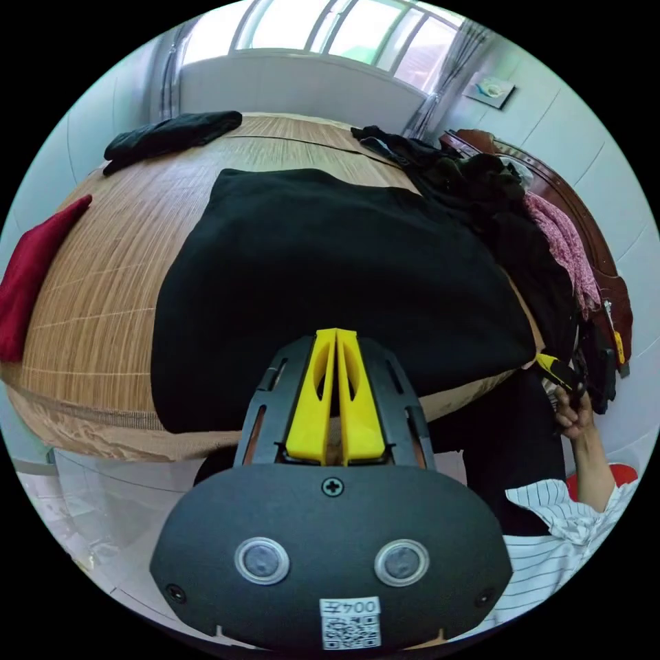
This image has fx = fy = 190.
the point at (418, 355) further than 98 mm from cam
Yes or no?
yes

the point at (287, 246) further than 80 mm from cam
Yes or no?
yes

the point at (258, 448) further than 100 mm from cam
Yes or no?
no

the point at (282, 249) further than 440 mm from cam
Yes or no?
no

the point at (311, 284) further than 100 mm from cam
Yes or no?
yes

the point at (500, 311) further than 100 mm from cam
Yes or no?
yes

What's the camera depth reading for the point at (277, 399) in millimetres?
77

